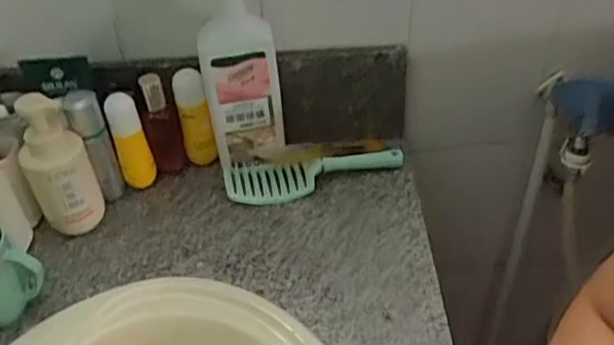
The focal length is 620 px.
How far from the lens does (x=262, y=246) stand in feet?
2.572

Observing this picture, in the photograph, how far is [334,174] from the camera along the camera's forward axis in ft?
2.849

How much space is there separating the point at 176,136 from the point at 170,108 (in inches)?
1.76

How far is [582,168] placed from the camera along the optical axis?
2.773 feet

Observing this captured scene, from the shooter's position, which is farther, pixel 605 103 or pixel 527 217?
pixel 527 217

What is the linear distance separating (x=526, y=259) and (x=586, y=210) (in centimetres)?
22.1

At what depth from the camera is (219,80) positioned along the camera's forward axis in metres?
0.781

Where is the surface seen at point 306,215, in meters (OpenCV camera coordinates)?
(-0.001, 0.057, 0.820)

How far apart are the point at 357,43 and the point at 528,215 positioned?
436 mm

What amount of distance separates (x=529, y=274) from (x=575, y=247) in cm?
16.5

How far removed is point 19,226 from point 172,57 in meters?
0.299

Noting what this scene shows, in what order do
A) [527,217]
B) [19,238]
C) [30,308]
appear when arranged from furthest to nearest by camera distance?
[527,217] > [19,238] > [30,308]

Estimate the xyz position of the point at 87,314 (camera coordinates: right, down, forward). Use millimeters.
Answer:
(-250, 163, 710)

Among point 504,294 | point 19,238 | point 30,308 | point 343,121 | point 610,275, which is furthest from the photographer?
point 504,294

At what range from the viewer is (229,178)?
0.861 meters

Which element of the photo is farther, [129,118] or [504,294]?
[504,294]

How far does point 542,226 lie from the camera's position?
1120 millimetres

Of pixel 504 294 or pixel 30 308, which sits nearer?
pixel 30 308

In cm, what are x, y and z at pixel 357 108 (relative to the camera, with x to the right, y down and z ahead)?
(7.9, -10.1, 97.1)

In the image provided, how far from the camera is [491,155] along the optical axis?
1009 millimetres

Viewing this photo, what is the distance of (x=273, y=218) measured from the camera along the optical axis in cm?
82.9

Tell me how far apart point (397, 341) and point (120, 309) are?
0.317 meters

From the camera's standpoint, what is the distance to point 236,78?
30.48 inches
